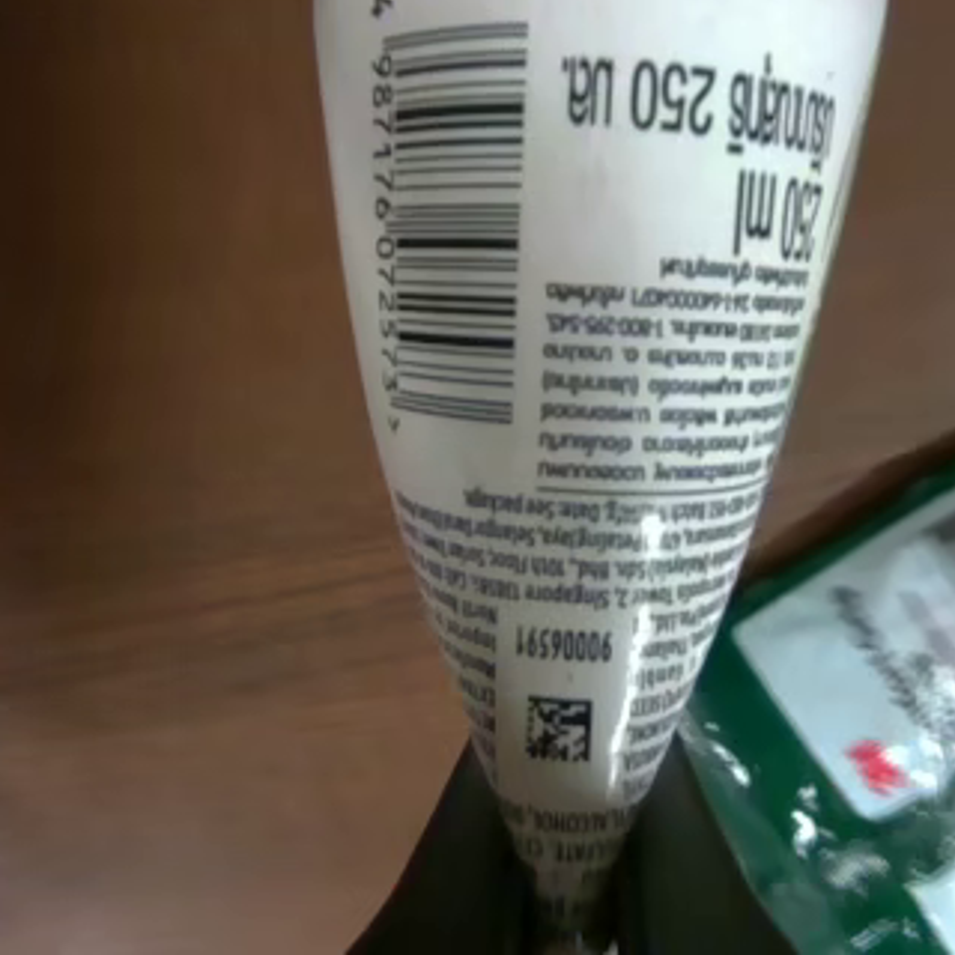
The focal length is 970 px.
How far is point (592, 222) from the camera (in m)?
0.07
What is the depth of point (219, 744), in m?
0.24
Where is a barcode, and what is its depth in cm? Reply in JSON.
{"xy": [458, 64], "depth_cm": 6.5}
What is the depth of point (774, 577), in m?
0.24
